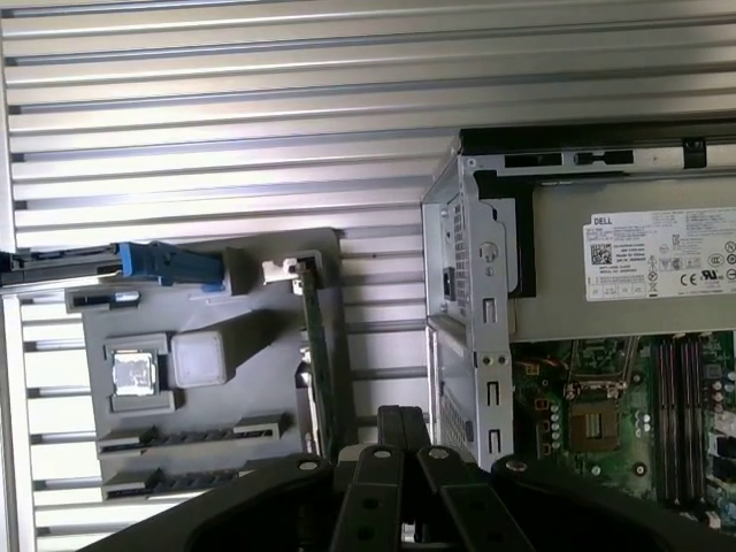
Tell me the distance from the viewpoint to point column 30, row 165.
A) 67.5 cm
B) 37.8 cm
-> B
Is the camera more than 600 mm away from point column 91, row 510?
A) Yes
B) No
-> B
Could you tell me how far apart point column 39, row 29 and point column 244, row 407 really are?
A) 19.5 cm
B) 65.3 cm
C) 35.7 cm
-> C
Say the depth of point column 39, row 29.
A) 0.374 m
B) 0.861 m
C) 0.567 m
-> A
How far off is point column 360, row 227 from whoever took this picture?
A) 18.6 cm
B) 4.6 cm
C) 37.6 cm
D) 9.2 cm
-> C
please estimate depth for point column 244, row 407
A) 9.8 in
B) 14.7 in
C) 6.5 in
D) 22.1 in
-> B
